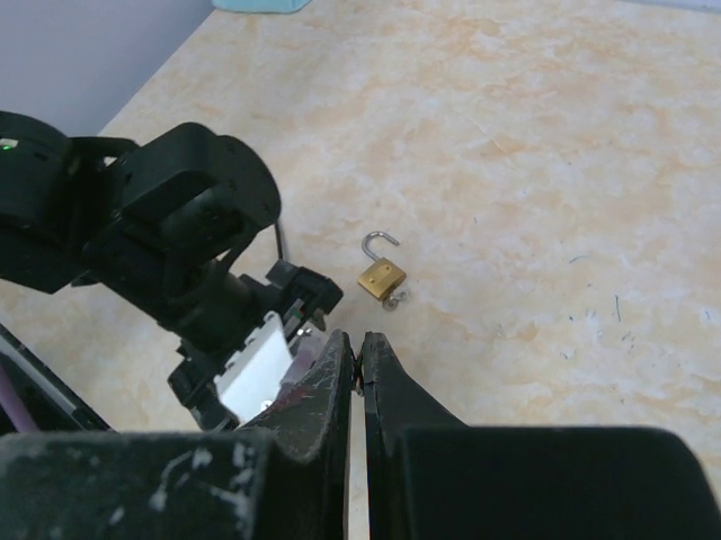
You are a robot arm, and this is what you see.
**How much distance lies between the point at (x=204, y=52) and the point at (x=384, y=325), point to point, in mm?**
Straight line: 557mm.

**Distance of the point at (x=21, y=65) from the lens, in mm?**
The camera is 668mm from the point at (x=21, y=65).

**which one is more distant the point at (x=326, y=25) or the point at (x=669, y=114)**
The point at (x=326, y=25).

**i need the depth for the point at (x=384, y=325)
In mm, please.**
Looks like 456mm.

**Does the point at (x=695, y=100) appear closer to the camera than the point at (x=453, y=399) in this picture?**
nope

